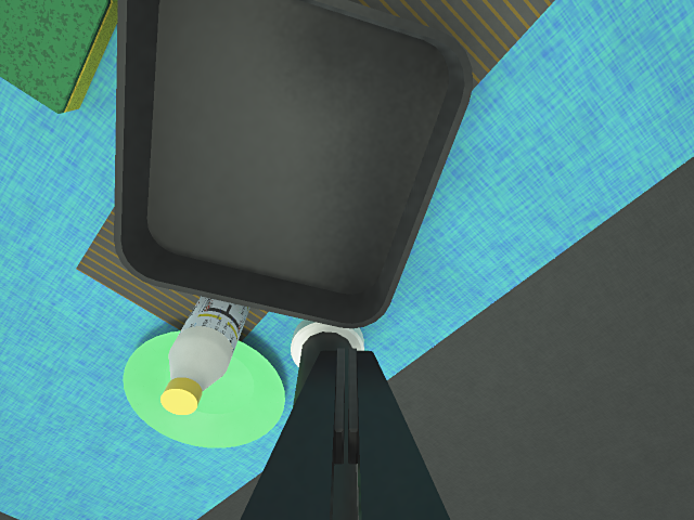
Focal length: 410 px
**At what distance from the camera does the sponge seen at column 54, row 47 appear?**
Roughly 33.9 centimetres.

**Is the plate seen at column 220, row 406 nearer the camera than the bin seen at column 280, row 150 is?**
No.

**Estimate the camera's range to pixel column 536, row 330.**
Roughly 152.0 centimetres.

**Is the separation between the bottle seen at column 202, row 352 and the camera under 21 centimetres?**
No.

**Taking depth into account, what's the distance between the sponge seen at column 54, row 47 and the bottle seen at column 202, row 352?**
Roughly 28.2 centimetres.

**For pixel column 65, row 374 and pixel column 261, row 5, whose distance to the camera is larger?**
Pixel column 65, row 374.

